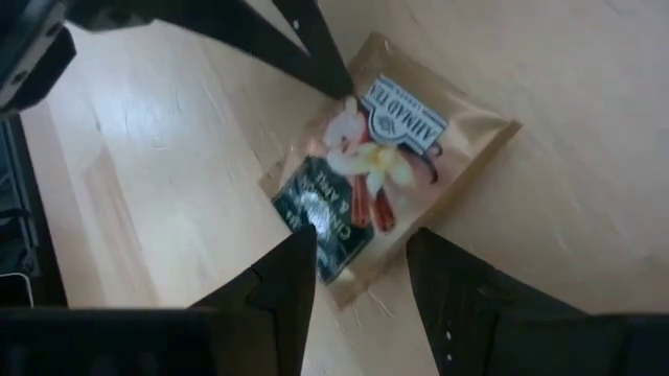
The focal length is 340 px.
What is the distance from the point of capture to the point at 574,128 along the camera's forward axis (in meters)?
0.100

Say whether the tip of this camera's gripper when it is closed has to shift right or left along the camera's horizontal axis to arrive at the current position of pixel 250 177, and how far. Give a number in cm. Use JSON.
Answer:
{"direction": "left", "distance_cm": 5.0}

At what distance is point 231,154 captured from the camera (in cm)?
16.3

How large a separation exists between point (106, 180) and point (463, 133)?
0.703ft

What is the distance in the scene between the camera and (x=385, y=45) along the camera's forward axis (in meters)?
0.128

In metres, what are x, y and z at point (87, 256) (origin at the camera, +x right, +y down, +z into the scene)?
(-0.163, 0.045, 0.221)

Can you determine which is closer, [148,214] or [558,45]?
[558,45]

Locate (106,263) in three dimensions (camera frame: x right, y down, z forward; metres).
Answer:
(-0.143, 0.048, 0.210)

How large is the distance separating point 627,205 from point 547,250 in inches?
0.93

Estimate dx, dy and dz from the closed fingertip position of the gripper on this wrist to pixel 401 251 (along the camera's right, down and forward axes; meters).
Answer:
(0.014, 0.004, 0.013)

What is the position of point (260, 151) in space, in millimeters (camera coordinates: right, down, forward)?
(-34, -16, 155)

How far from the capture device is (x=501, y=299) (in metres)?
0.062

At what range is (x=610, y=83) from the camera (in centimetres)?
9.6

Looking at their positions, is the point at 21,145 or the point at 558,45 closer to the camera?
the point at 558,45

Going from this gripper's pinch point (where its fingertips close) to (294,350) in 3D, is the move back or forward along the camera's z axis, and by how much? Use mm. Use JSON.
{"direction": "back", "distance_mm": 37}

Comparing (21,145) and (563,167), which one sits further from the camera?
(21,145)

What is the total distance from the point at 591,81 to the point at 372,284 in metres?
0.095

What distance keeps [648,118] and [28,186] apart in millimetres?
367

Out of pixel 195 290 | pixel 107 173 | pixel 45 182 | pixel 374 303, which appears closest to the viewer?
pixel 374 303

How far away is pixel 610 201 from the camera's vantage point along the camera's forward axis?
9.5cm

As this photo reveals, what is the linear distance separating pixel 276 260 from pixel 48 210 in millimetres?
263

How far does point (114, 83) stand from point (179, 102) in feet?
0.216

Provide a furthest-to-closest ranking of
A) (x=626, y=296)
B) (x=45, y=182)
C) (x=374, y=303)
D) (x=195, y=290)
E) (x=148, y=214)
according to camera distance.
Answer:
(x=45, y=182) → (x=148, y=214) → (x=195, y=290) → (x=374, y=303) → (x=626, y=296)

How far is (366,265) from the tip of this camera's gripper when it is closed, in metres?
0.021

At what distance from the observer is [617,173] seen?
0.094 metres

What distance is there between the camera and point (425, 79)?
0.395 ft

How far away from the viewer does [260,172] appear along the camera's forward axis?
6.08 inches
